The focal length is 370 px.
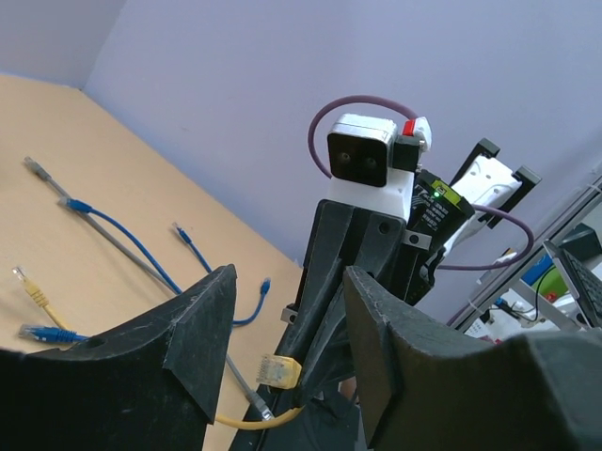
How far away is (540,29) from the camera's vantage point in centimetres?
68.5

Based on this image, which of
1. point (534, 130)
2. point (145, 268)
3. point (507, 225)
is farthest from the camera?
point (507, 225)

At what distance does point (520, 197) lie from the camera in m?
0.49

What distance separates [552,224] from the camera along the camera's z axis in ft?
2.38

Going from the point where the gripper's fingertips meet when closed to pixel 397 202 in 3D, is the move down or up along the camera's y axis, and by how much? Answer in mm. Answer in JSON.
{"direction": "up", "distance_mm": 35}

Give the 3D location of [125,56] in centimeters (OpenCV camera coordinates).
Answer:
(-41.4, -40.5, 84.7)

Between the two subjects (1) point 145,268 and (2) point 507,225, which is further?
(2) point 507,225

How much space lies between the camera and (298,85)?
79.7 cm

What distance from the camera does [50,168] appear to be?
0.53 metres

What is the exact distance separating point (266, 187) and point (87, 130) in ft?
1.24

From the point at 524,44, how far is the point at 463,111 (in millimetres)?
156

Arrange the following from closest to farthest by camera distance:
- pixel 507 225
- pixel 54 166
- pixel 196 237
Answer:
1. pixel 54 166
2. pixel 196 237
3. pixel 507 225

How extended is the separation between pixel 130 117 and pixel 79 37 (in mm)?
185

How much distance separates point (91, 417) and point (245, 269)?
2.040 feet

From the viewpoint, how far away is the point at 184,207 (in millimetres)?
706

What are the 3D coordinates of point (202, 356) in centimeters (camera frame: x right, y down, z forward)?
(-2.7, 3.4, 9.9)

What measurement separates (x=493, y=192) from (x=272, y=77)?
54.6cm

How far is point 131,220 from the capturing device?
55.8cm

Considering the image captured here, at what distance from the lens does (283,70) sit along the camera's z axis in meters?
0.80

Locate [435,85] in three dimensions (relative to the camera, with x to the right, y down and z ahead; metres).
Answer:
(0.268, -0.296, 0.746)

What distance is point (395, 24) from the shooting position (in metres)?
0.73

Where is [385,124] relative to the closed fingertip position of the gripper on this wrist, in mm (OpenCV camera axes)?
(57, -83, 83)

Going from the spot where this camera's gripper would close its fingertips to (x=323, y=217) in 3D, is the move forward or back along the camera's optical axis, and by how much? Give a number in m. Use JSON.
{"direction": "forward", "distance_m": 0.093}

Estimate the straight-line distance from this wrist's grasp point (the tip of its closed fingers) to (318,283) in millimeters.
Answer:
72

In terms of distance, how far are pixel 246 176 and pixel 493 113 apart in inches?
21.40

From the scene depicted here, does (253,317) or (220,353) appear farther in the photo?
(253,317)

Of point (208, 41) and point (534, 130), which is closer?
point (534, 130)
